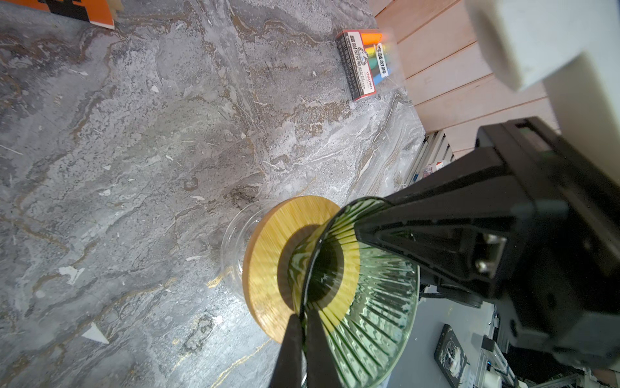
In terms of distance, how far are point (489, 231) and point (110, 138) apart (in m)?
0.264

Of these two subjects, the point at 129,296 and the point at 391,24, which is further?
the point at 391,24

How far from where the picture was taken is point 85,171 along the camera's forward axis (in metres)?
0.170

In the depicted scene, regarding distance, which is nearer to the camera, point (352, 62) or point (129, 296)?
point (129, 296)

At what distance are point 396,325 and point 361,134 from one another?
0.281 metres

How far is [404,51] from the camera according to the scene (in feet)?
1.515

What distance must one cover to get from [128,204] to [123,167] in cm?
3.0

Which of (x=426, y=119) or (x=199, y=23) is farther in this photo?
(x=426, y=119)

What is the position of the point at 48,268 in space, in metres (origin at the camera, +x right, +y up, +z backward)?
(-0.186, -0.046, -0.157)

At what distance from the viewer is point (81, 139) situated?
170 millimetres

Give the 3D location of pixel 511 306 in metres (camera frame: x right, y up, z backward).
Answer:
(0.099, -0.048, -0.104)

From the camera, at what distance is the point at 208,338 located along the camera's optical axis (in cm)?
21.7

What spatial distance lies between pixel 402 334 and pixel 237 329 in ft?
0.558

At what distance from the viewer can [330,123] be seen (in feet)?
1.051

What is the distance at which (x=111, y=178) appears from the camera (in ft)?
0.587

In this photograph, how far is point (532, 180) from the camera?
0.091 meters

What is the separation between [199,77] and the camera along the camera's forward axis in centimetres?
22.0

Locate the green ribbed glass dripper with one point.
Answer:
(378,302)
